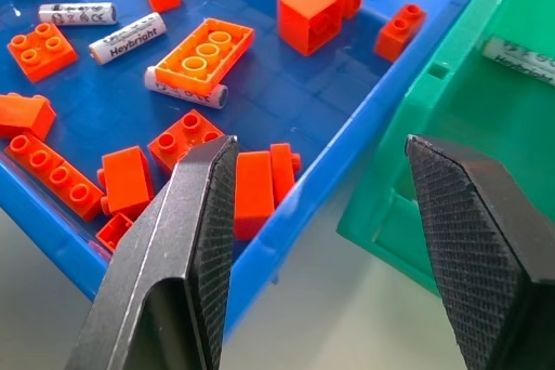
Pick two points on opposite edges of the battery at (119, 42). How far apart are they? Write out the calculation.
Real size ≈ 4.9 cm
Edge pixels: (92, 57), (163, 20)
Size in pixels = √((163 − 92)² + (57 − 20)²) = 80 px
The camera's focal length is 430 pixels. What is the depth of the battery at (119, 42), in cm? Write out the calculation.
Distance = focal length × real size ÷ size in pixels = 430 × 4.9 ÷ 80 = 26.3 cm
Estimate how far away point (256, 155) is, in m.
0.20
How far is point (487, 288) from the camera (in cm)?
6.5
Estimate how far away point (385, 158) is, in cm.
15.8
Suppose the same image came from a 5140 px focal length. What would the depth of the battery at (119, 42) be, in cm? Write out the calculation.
Distance = focal length × real size ÷ size in pixels = 5140 × 4.9 ÷ 80 = 314.8 cm
